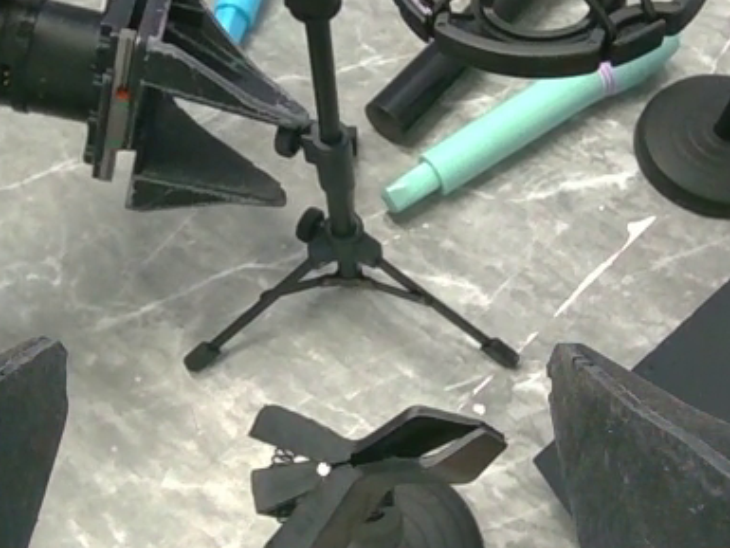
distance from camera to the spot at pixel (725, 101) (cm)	55.9
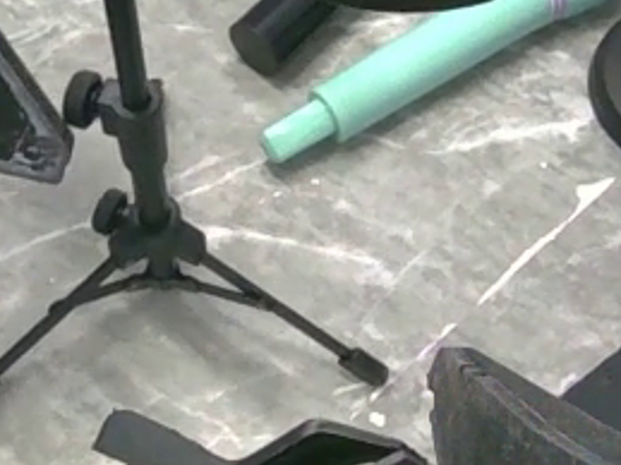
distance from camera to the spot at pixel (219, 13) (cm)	58.8
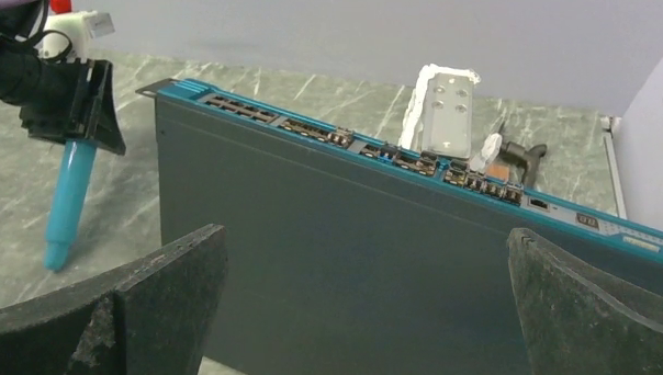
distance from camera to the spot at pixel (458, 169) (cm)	34.6
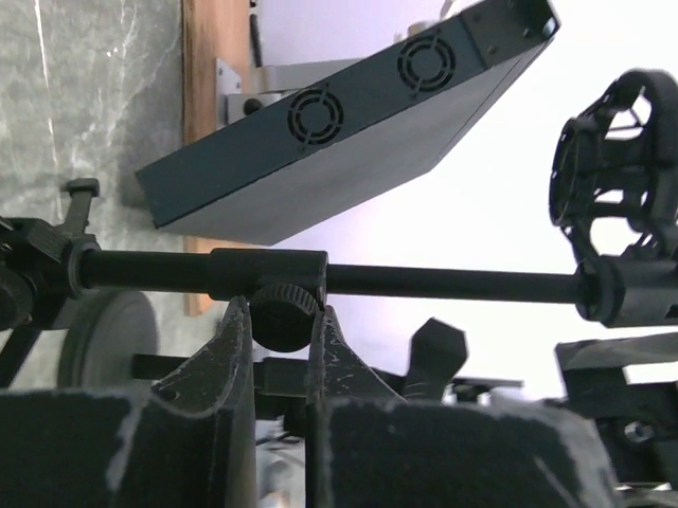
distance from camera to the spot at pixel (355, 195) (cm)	61.2
